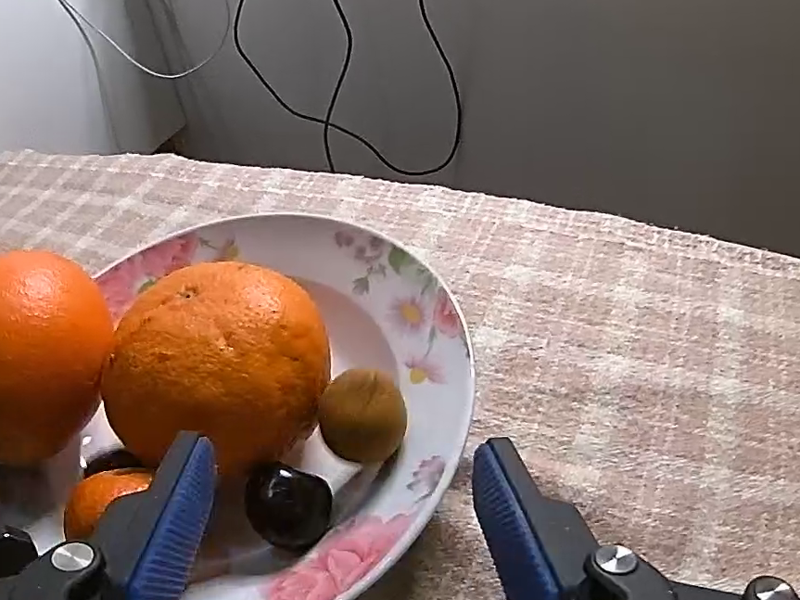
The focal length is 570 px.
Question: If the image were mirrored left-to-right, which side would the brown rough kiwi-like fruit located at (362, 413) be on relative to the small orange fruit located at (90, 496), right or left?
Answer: left

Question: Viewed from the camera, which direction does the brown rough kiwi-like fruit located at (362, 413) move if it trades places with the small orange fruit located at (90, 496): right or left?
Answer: left

